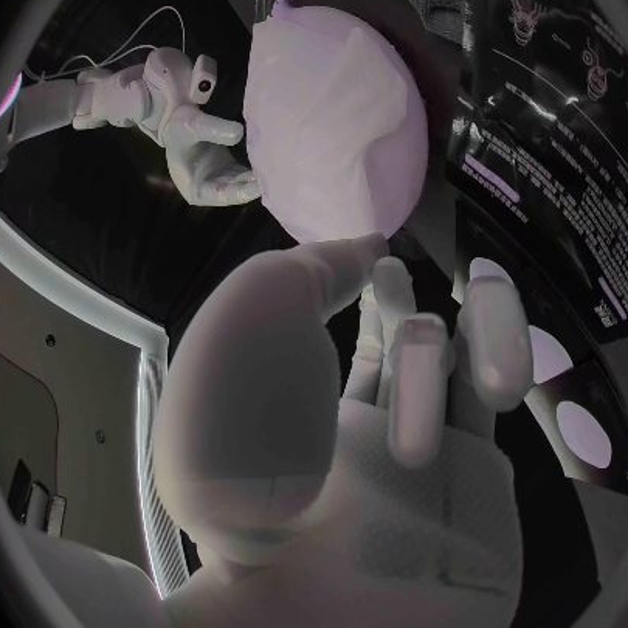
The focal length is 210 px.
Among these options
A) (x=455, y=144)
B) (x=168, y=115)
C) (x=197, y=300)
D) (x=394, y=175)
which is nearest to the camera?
(x=455, y=144)

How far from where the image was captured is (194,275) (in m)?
1.20

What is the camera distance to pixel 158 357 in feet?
3.93

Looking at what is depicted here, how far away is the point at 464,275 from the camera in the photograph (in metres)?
0.23

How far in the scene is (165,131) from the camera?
205 millimetres

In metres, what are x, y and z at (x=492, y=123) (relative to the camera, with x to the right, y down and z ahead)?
(0.080, -0.069, 0.058)

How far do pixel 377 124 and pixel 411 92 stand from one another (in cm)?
4.2

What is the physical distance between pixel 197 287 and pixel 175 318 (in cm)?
28.8

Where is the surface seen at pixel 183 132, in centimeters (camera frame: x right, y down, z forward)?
(-16.2, -17.2, 19.1)

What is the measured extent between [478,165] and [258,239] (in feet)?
3.31

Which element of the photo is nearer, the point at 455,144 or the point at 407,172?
the point at 455,144

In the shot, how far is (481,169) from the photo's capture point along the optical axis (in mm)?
78

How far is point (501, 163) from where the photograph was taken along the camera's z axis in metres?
0.07

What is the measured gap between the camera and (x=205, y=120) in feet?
0.59

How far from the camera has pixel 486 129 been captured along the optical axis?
0.06 metres

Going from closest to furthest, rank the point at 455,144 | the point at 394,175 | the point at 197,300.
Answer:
the point at 455,144, the point at 394,175, the point at 197,300

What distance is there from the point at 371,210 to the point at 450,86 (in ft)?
0.34

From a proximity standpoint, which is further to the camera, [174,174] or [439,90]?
[174,174]

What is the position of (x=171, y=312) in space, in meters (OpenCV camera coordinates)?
(-1.006, -0.001, 1.301)

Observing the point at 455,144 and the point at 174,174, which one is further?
the point at 174,174

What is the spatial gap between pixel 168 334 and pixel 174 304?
17.7cm

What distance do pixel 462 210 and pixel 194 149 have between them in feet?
1.07

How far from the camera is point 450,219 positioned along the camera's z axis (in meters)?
0.21
